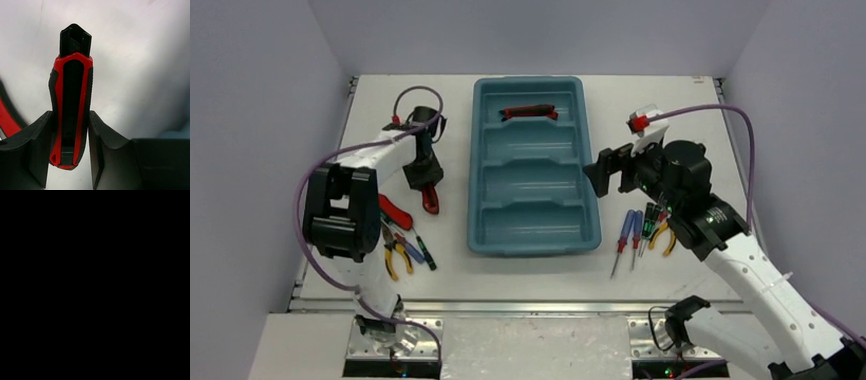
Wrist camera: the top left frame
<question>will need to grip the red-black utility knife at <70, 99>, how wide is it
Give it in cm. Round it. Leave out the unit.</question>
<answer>3</answer>
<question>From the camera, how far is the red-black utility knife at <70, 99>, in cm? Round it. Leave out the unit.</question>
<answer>12</answer>
